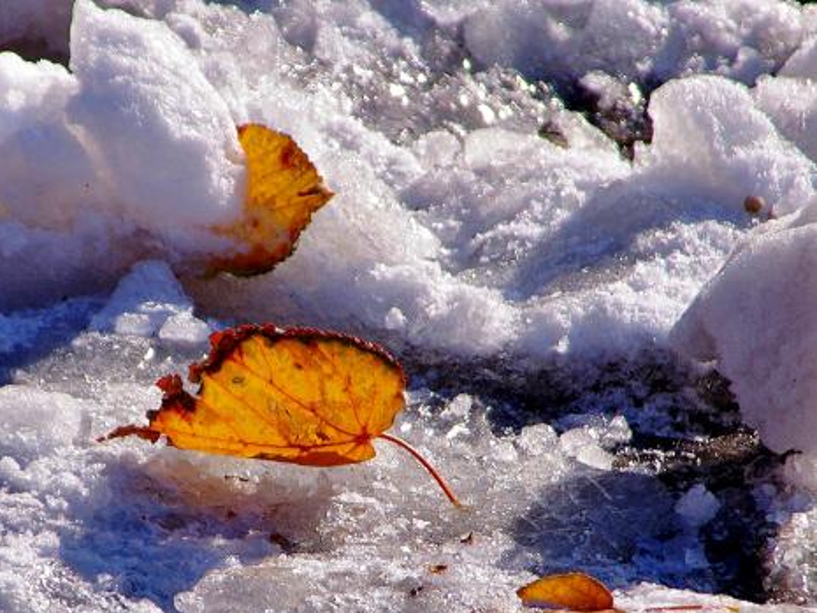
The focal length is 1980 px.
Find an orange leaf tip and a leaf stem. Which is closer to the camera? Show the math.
Orange leaf tip: at (271, 202), depth ≈ 55.1 cm
Leaf stem: at (426, 468), depth ≈ 49.3 cm
Comparison: 49.3 < 55.1
Closer to the camera: leaf stem
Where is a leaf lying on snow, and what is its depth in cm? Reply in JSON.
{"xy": [283, 399], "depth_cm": 47.5}
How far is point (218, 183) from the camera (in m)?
0.542
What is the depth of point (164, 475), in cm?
48.1
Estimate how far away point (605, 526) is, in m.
0.475
